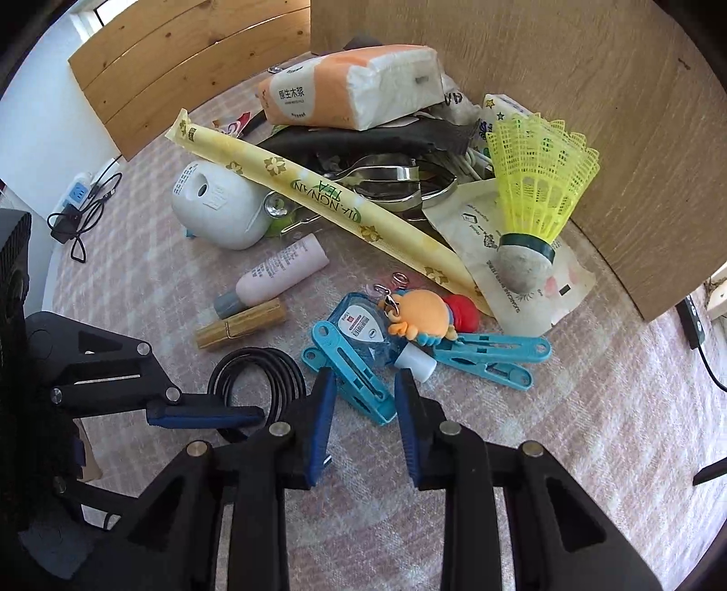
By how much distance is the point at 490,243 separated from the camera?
12.3 centimetres

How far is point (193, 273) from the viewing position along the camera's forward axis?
174 mm

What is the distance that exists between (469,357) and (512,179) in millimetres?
81

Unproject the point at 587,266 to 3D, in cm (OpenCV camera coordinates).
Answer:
(14.4, -2.3, 13.7)

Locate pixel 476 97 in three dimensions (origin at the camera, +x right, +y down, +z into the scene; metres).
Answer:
(0.085, -0.157, 0.158)

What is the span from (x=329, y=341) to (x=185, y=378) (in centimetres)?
10.5

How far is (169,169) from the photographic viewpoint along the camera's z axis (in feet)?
0.783

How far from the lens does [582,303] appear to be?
0.427ft

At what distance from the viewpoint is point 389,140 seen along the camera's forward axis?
123 millimetres

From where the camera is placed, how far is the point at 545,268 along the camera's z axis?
9.6 centimetres

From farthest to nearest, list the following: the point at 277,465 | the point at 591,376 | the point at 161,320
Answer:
the point at 161,320
the point at 591,376
the point at 277,465

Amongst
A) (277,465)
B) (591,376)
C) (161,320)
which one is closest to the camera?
(277,465)

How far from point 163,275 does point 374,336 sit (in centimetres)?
17.6

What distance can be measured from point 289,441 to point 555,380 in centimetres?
13.2

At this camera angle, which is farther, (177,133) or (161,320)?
(161,320)

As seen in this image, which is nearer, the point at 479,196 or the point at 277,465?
the point at 277,465

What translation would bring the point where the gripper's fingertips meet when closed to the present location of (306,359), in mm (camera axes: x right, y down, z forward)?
(-29, -9, 4)

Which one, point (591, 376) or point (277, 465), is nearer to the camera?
point (277, 465)

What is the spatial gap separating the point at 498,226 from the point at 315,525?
18.0cm

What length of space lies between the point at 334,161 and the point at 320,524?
19.3 cm

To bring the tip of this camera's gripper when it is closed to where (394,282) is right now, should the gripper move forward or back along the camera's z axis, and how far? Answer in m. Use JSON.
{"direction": "forward", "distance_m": 0.020}

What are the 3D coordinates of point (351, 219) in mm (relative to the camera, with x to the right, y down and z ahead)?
(-6, -40, 131)

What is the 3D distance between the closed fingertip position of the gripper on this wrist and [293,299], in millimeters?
62

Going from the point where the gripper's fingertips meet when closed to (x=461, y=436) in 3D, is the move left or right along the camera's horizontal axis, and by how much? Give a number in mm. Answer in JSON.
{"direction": "right", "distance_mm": 28}

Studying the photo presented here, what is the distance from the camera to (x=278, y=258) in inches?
5.61

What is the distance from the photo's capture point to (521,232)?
0.327 ft

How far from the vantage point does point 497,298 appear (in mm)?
119
